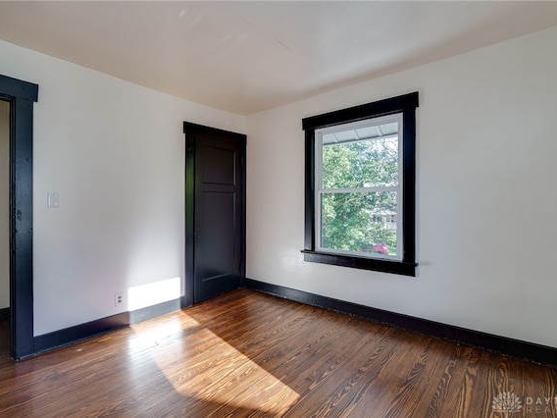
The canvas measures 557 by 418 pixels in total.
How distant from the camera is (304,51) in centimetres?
248

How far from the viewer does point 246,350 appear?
8.27 ft

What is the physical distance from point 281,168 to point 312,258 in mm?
1277

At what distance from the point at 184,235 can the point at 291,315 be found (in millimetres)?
1619

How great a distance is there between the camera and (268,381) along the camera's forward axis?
2.08 m

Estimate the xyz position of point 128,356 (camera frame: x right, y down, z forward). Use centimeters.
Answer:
(-125, 124, 246)

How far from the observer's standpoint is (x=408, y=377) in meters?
2.08

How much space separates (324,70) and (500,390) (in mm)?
2949

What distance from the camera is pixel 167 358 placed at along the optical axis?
241cm

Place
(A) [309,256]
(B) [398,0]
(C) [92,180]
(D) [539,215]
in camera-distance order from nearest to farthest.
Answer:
(B) [398,0] < (D) [539,215] < (C) [92,180] < (A) [309,256]

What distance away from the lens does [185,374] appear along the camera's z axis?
2.19 meters

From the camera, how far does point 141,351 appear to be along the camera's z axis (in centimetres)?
254

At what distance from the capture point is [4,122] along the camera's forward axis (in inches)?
130

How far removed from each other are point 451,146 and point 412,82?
75 centimetres

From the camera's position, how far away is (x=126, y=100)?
3.10 m

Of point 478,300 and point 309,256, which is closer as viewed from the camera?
point 478,300

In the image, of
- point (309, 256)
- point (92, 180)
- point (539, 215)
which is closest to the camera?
point (539, 215)

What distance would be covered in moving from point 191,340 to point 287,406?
126 centimetres

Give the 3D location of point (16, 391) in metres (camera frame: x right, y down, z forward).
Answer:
(-1.78, 1.24, 2.02)

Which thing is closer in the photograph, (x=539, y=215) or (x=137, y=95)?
(x=539, y=215)

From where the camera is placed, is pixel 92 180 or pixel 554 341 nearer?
pixel 554 341

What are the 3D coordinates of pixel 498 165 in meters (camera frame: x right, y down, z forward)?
(1.83, -0.36, 2.34)

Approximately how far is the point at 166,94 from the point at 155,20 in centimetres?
144
